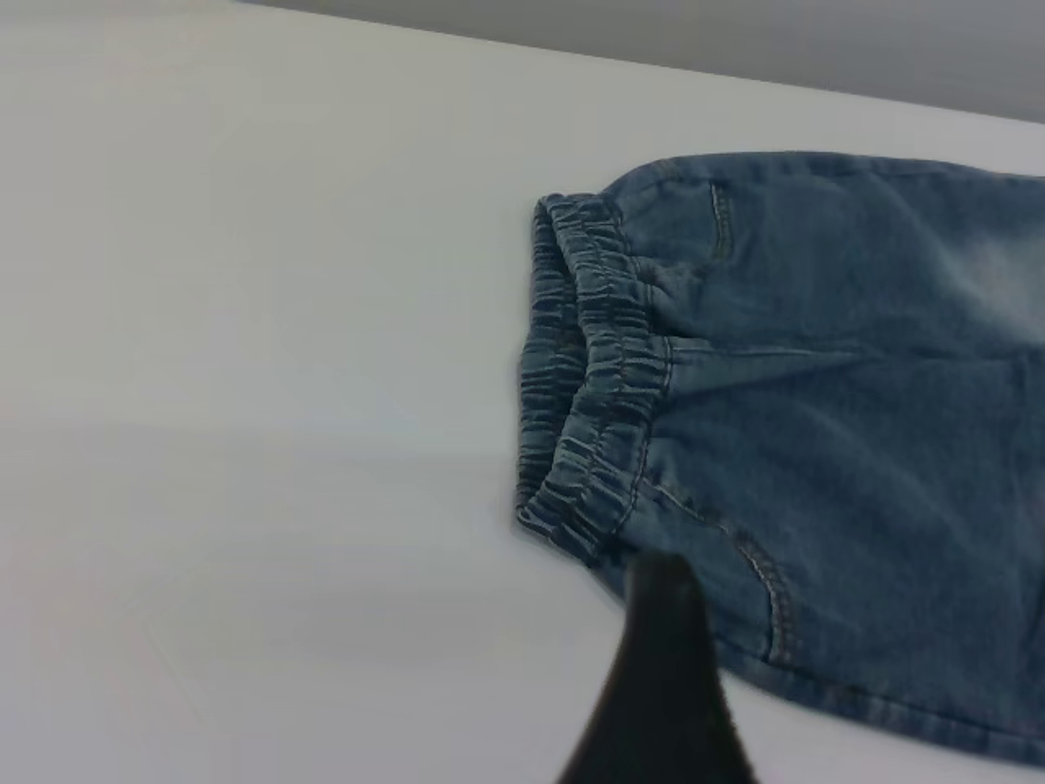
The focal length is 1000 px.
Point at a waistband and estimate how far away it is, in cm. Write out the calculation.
Position in the image: (586, 410)
Endpoints: (522, 373), (666, 386)
Apparent size = sqrt((666 - 522)**2 + (386 - 373)**2) = 145 px
Actual size ~ 7.6 cm
Distance from the camera = focal length * actual size / apparent size = 1000 * 7.6 / 145 = 52.4 cm
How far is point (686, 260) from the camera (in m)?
0.589
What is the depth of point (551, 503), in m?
0.476
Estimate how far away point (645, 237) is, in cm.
59.8
